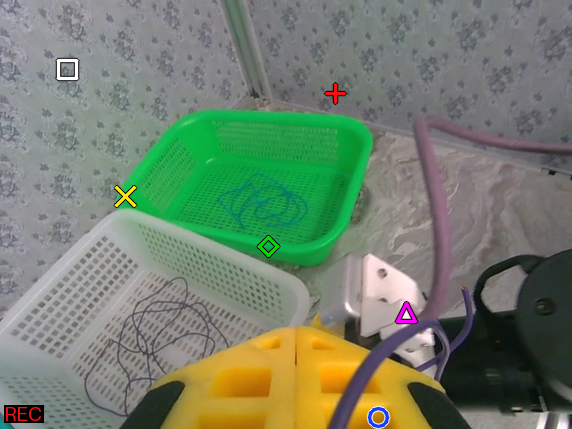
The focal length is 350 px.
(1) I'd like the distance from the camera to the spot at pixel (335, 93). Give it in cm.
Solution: 77.3 cm.
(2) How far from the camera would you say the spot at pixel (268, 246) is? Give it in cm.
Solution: 43.7 cm.
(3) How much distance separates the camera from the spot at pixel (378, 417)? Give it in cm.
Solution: 5.9 cm.
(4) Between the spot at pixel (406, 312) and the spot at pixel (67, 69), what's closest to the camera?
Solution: The spot at pixel (406, 312).
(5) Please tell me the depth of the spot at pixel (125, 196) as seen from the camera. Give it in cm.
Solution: 55.6 cm.
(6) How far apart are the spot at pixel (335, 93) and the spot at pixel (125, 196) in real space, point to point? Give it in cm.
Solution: 48.6 cm.
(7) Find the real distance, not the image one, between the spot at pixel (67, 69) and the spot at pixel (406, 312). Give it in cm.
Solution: 61.4 cm.
